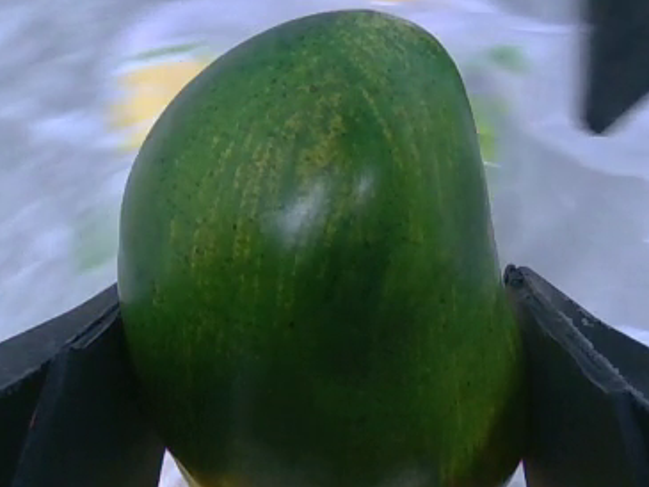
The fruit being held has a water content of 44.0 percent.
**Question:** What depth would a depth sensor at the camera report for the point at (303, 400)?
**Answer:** 9.6 cm

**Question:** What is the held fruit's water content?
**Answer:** The held fruit's water content is 44.0 percent.

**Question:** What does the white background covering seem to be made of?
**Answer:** Plastic

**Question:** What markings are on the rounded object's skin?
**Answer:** It has faint yellowish streaks and small speckles.

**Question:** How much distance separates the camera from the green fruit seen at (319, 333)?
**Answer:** 9.2 cm

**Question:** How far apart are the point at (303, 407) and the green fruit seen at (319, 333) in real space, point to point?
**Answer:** 1.1 cm

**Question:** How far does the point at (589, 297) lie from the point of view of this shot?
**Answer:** 44.7 cm

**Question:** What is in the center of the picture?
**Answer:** It is a large green fruit, which looks like a mango.

